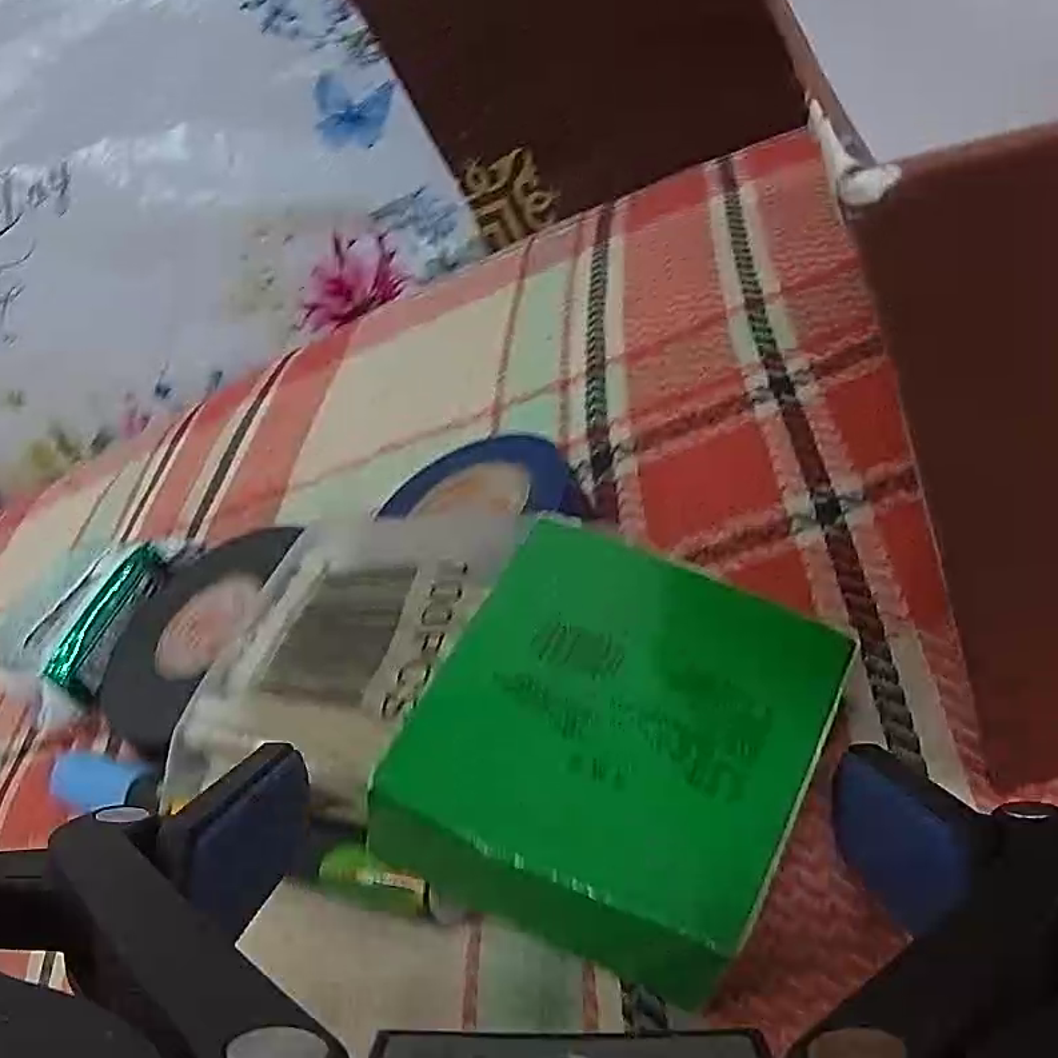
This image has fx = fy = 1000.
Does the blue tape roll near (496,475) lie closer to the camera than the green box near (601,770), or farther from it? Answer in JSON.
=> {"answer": "farther"}
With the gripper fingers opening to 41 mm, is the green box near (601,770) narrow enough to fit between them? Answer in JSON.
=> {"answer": false}
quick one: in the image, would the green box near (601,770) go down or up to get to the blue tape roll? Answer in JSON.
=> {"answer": "up"}
